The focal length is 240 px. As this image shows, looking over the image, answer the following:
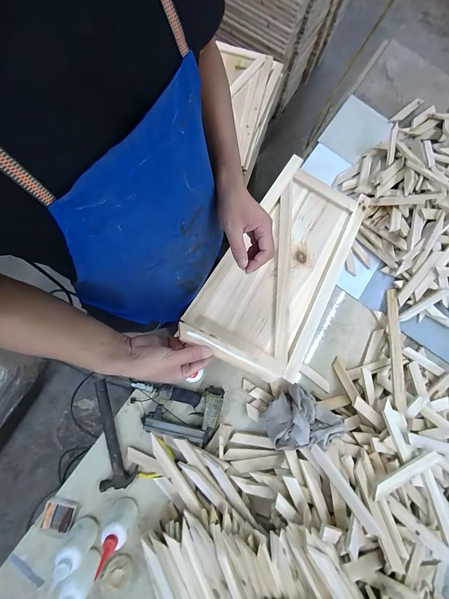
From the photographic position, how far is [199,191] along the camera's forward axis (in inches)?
13.10

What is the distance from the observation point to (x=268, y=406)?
64.9 centimetres

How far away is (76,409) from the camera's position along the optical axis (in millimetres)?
1240

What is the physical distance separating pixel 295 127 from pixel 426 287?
1.448 metres

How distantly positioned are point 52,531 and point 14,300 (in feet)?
2.064

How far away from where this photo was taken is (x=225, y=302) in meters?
0.508

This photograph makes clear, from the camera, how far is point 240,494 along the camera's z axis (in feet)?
2.010

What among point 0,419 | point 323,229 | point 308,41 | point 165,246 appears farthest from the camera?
point 308,41

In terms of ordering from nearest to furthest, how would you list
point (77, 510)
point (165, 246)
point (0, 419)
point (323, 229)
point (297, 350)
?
1. point (165, 246)
2. point (297, 350)
3. point (323, 229)
4. point (77, 510)
5. point (0, 419)

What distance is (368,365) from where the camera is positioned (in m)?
0.729

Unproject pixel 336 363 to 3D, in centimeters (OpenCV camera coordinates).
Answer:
(33.5, 19.0, 72.7)

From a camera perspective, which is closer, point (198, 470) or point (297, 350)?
point (297, 350)

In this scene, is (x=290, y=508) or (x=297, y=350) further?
(x=290, y=508)

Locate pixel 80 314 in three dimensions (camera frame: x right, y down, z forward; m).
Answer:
(-0.224, 0.024, 0.379)

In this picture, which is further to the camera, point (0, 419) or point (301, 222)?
point (0, 419)

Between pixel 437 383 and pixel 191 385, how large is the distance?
693 mm

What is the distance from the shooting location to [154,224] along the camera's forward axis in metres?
0.293

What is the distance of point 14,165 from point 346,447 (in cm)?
75.1

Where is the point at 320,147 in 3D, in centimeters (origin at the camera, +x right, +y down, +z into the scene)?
(33.4, -52.9, 84.7)

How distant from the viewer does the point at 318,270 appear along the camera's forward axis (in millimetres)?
536

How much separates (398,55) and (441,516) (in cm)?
152.2

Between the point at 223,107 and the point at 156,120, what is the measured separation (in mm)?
217

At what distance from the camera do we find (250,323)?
0.505 meters
